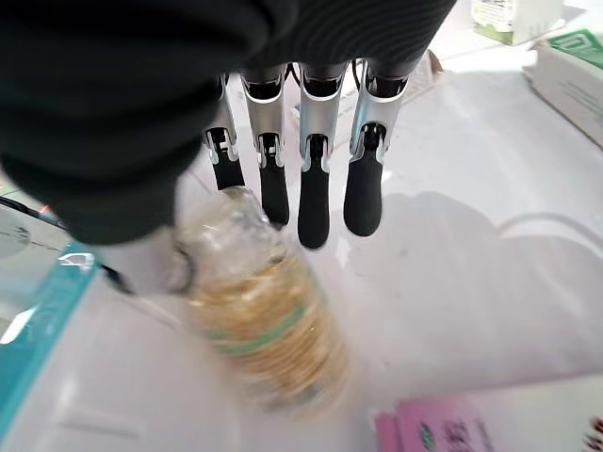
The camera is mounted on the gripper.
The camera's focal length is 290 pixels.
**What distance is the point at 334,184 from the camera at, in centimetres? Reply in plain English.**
The distance between the lens and the point at 334,184 is 22.6 centimetres.

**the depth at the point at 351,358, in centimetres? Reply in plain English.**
The estimated depth of the point at 351,358 from the camera is 14.0 centimetres.

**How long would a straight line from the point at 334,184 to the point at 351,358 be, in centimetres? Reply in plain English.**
The 3D distance between the point at 334,184 and the point at 351,358 comes to 12.9 centimetres.

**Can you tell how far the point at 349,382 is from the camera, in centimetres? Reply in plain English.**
The estimated depth of the point at 349,382 from the camera is 13.5 centimetres.

